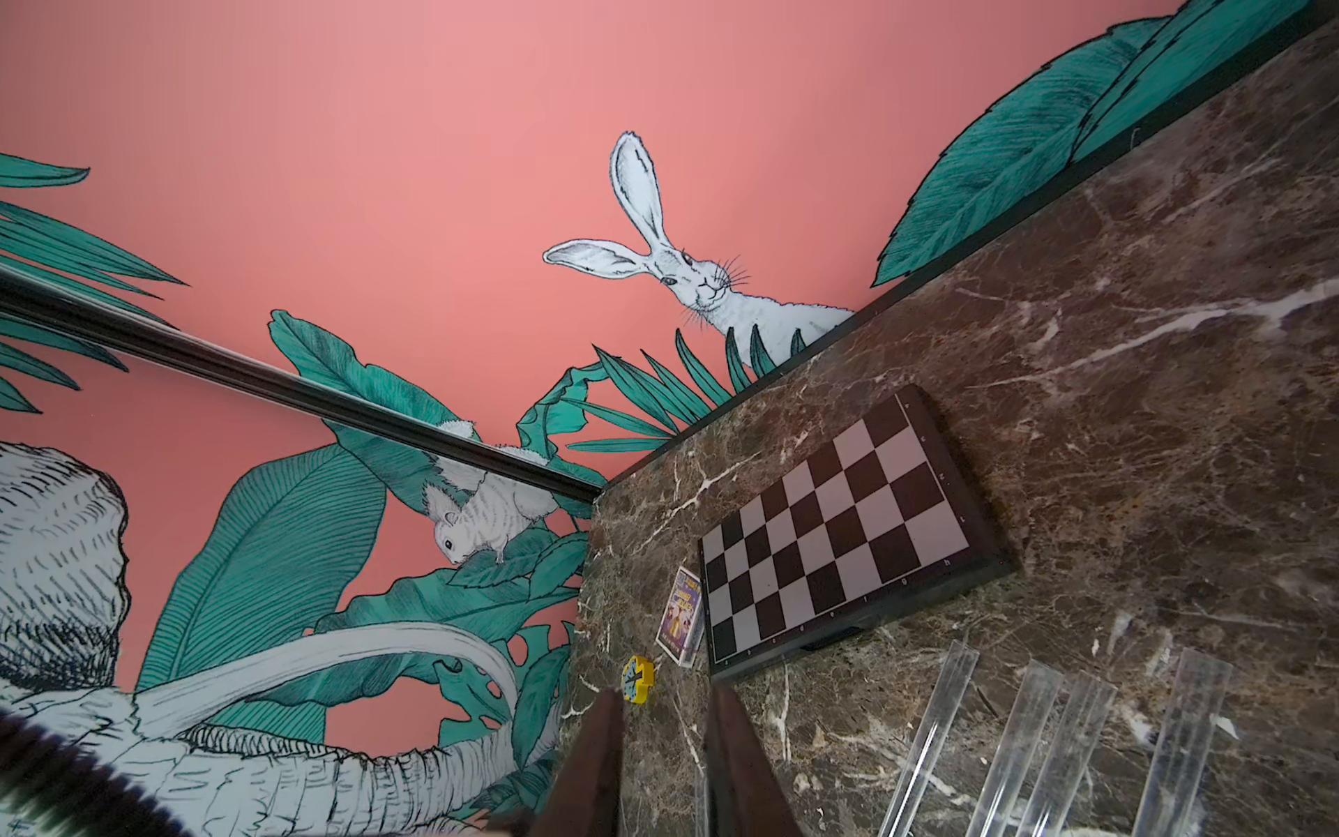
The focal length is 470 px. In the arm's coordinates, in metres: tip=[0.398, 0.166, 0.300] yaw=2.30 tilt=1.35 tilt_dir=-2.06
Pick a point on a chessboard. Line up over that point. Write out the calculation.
Chessboard: at (862, 538)
Where the gripper would land: (1182, 788)
Gap right in the image ≈ -0.103 m
Gap up in the image ≈ 0.153 m
Image right, in the arm's axes = (cos(yaw), sin(yaw)) = (cos(2.30), sin(2.30)) = (-0.666, 0.746)
Image up, in the arm's axes = (-sin(yaw), cos(yaw)) = (-0.746, -0.666)
Move = gap right × image right + gap up × image up = -0.103 × (-0.666, 0.746) + 0.153 × (-0.746, -0.666) = (-0.046, -0.179) m
Target = tip + move = (0.398, 0.166) + (-0.046, -0.179) = (0.352, -0.013) m
Length of the move = √((-0.046)² + (-0.179)²) = 0.185 m
Already lined up (within 0.02 m)? 0.185 ≥ 0.02, so no
